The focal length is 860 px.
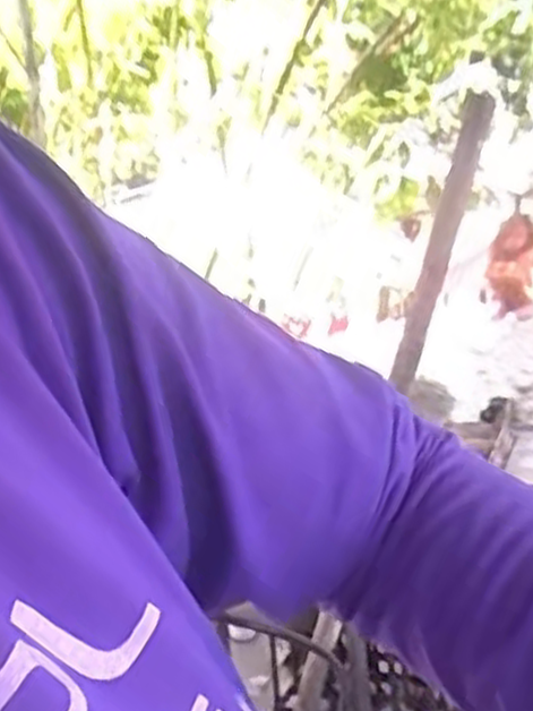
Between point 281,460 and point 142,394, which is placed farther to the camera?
point 281,460

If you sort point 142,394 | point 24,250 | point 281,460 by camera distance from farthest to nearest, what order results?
point 281,460
point 142,394
point 24,250

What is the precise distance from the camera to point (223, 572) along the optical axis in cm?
27.4

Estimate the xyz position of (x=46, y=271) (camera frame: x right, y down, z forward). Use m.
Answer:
(-0.058, -0.022, 0.226)

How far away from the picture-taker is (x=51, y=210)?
23.2 centimetres

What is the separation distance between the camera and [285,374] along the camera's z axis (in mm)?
292

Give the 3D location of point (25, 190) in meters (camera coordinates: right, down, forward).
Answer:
(-0.065, -0.044, 0.229)

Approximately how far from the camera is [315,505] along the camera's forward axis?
28.8 cm

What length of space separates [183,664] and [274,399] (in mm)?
94

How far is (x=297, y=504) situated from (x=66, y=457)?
0.301ft

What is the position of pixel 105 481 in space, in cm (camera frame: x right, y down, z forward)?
(-4.4, 3.4, 23.0)

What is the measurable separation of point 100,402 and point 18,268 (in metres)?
0.043

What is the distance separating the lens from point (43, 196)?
232 millimetres

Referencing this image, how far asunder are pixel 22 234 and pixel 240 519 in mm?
110

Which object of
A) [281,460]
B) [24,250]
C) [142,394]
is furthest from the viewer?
[281,460]

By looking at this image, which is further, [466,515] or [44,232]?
[466,515]

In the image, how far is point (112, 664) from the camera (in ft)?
0.667

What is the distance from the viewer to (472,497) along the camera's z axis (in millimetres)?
309

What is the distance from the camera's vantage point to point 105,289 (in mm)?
237

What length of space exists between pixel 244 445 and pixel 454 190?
120.2cm

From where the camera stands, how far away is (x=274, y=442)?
0.280 metres

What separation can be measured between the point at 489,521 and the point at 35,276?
17.6cm
